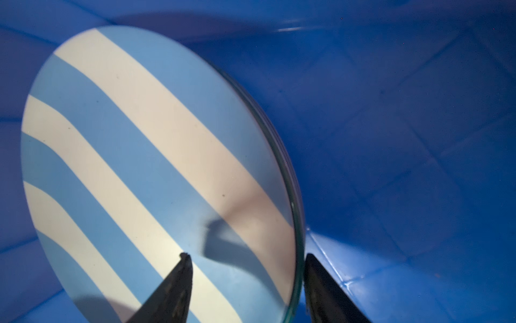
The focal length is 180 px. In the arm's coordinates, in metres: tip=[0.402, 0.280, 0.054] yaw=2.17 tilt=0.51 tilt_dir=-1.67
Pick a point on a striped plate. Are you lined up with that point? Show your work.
Striped plate: at (158, 173)
Spot straight below the gripper: (246, 264)
Gap right in the picture ≈ -0.051 m
Gap up in the picture ≈ 0.043 m
Picture right, in the arm's axes = (cos(yaw), sin(yaw)) = (cos(2.17), sin(2.17)) = (-0.564, 0.826)
Picture up, in the arm's axes = (-sin(yaw), cos(yaw)) = (-0.826, -0.564)
Move = gap right × picture right + gap up × picture up = -0.051 × (-0.564, 0.826) + 0.043 × (-0.826, -0.564) = (-0.007, -0.066) m
New position = tip + move = (0.402, 0.280) + (-0.007, -0.066) = (0.395, 0.214) m
Distance to move = √((-0.007)² + (-0.066)²) = 0.066 m
Lined up (within 0.02 m)? 0.066 ≥ 0.02, so no
